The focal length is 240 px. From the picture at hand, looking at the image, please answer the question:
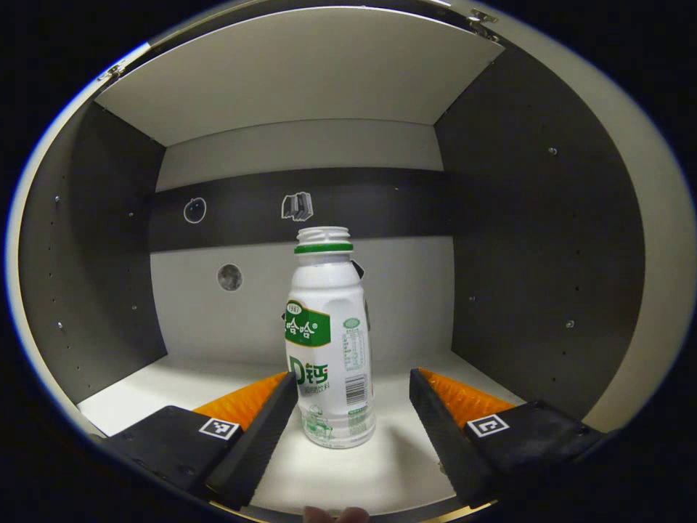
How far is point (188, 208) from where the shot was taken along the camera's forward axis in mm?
296

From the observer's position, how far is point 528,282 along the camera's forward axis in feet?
0.580

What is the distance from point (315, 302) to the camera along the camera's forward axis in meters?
0.120

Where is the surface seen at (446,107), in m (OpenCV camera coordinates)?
(0.159, -0.286, 0.275)

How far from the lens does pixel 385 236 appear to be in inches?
12.89

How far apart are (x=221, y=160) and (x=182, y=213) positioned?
11.4 cm

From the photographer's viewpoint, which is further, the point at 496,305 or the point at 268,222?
the point at 268,222

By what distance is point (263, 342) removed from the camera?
1.033ft

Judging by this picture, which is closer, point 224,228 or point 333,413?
point 333,413

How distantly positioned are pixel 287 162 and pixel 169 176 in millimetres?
221

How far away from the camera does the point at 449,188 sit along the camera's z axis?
1.059 ft

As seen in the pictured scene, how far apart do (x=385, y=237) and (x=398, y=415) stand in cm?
26.0

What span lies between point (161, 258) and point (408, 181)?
422 millimetres

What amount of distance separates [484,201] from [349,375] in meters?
0.260

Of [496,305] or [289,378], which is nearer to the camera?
[289,378]

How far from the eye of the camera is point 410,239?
1.087 feet

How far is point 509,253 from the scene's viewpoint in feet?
0.682

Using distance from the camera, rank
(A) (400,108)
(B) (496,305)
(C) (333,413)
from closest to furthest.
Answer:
(C) (333,413) < (B) (496,305) < (A) (400,108)

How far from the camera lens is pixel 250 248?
30.9 cm

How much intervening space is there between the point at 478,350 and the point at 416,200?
26.3cm

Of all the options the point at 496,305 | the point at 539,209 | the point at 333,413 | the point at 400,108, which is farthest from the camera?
the point at 400,108

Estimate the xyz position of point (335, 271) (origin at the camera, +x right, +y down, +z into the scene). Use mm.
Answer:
(-7, 6, 128)

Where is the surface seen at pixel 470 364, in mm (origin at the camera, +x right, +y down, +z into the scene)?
(176, 167, 271)
